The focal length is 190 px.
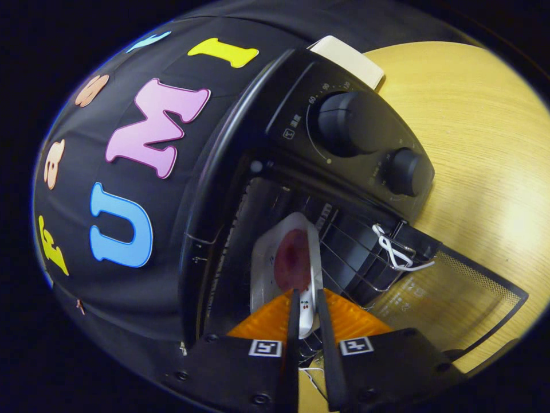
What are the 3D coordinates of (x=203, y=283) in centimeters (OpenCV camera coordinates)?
(-4.1, 4.7, 8.9)

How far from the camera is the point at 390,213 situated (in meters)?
0.125

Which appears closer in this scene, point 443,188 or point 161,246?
point 443,188

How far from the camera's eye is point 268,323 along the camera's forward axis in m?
0.085

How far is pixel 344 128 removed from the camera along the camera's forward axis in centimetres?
7.3

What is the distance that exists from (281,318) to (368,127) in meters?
0.126

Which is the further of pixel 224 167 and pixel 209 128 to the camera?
pixel 209 128

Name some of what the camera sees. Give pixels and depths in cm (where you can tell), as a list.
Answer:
- larger knob (352, 123): 7.2 cm
- table (486, 172)
- smaller knob (407, 172): 9.9 cm

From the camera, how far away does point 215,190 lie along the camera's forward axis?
0.251 ft

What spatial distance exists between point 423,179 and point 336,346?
0.134 m

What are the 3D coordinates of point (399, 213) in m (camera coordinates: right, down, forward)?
(0.099, 0.005, 0.128)

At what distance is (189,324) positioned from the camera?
99 mm

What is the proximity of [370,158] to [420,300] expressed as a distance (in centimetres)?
17.0

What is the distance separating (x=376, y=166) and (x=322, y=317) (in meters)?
0.108

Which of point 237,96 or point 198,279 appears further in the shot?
point 237,96

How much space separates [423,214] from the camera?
0.525 feet

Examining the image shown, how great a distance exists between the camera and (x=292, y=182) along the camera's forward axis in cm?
9.0

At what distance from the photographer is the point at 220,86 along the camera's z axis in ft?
1.783
